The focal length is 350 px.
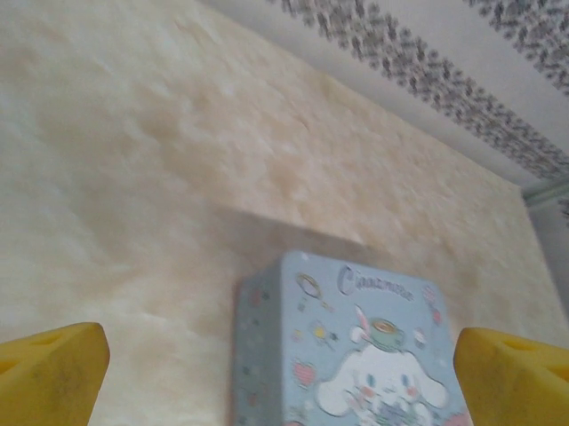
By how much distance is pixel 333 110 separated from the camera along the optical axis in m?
0.476

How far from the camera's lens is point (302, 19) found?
452mm

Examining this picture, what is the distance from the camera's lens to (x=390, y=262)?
1.365ft

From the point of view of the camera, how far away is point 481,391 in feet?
0.274

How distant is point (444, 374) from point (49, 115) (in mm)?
369

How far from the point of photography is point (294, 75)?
0.459 meters

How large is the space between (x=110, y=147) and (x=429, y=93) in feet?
1.607

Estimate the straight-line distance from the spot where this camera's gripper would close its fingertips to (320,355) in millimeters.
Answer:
142

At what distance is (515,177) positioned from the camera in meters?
0.743

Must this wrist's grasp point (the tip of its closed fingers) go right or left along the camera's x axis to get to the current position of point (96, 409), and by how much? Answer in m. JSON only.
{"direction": "left", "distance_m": 0.110}

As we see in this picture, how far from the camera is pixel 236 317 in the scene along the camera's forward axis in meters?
0.281

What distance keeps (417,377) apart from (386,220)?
0.218m

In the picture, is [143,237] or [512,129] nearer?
[143,237]

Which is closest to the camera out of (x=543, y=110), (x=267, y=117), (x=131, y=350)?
(x=131, y=350)

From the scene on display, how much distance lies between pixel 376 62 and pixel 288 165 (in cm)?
24.6

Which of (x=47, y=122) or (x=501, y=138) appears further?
(x=501, y=138)

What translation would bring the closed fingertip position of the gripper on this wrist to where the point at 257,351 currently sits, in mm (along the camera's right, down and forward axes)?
(-15, 57, 141)

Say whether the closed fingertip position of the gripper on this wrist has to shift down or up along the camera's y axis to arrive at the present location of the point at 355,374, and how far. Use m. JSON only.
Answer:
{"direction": "down", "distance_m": 0.071}

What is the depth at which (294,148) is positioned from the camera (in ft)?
1.317

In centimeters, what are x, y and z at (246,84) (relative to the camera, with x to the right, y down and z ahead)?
(-3.6, -15.0, 39.9)

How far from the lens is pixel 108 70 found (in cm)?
30.6

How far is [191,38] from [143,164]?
177mm

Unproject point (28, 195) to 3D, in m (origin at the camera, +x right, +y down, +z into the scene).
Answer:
(-0.168, -0.014, 0.233)

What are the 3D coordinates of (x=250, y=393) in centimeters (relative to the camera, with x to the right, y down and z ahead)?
(-1.9, 11.9, 23.2)

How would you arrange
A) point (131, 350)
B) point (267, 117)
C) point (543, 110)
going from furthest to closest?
1. point (543, 110)
2. point (267, 117)
3. point (131, 350)

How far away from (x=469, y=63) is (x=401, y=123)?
0.125 m

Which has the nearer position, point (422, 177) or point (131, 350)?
point (131, 350)
